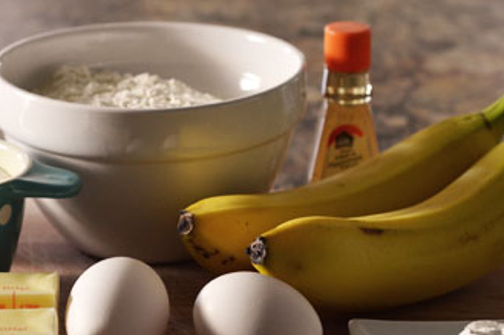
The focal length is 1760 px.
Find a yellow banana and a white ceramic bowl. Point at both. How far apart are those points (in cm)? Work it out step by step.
Yellow banana: at (353, 185), depth ≈ 83.7 cm
White ceramic bowl: at (152, 141), depth ≈ 80.8 cm
Difference across the image ≈ 9.8 cm
Depth difference = 83.7 - 80.8 = 2.9 cm
Distance = √(difference across the image² + depth difference²) = √(9.8² + 2.9²) = 10.2 cm
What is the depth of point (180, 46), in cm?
91.1
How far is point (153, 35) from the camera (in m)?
0.91
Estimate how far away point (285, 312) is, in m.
0.74
